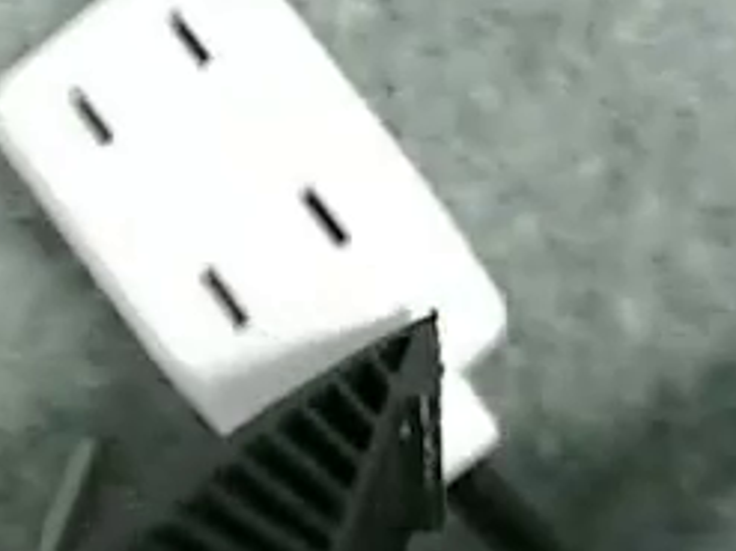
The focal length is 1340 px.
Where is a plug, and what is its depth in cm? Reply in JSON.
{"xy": [183, 126], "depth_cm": 12.5}
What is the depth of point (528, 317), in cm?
14.0
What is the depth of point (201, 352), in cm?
12.3
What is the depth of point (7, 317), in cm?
14.6
